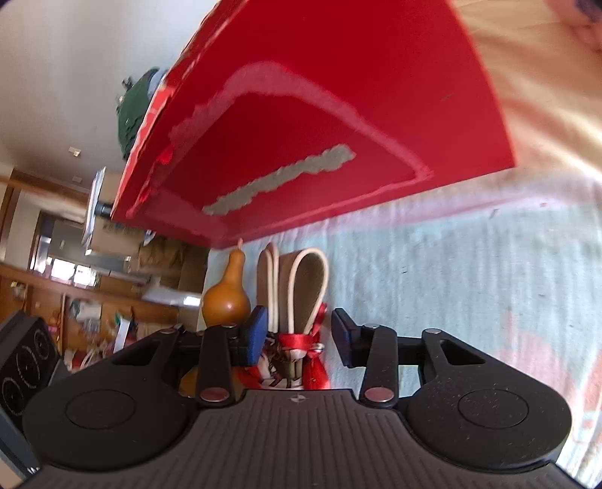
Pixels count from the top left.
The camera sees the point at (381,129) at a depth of 9.7 centimetres.
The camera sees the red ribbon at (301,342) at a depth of 12.7 centimetres.
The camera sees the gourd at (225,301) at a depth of 20.0 centimetres.
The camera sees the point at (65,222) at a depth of 260.8 centimetres.
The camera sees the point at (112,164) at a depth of 133.6 centimetres.
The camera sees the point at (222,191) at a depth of 15.9 centimetres.
